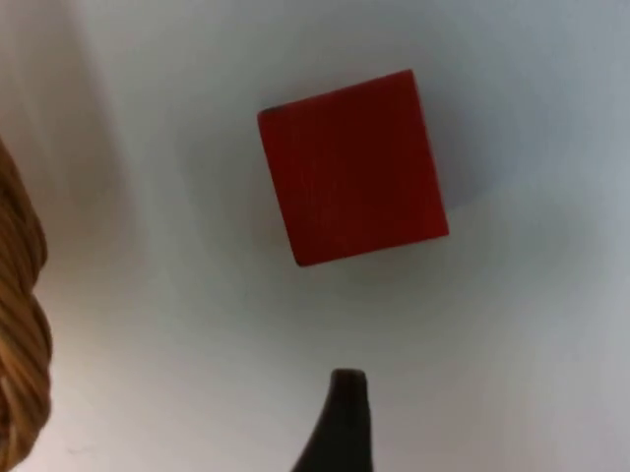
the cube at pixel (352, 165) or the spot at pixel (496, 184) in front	the cube at pixel (352, 165)
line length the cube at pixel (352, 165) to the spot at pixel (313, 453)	11.0 cm
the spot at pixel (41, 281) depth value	26.7 cm
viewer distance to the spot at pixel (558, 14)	20.7 cm
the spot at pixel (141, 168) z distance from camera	24.9 cm
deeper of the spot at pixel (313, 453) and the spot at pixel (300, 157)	the spot at pixel (300, 157)
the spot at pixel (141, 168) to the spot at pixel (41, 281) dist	7.1 cm
